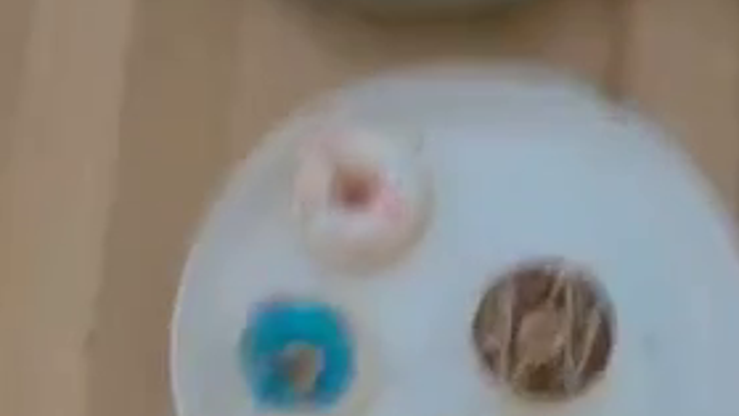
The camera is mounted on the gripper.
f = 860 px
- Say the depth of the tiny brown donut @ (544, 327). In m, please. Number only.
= 0.314
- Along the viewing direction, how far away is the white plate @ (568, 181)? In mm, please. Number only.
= 320
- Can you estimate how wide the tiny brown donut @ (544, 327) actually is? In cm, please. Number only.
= 4.9
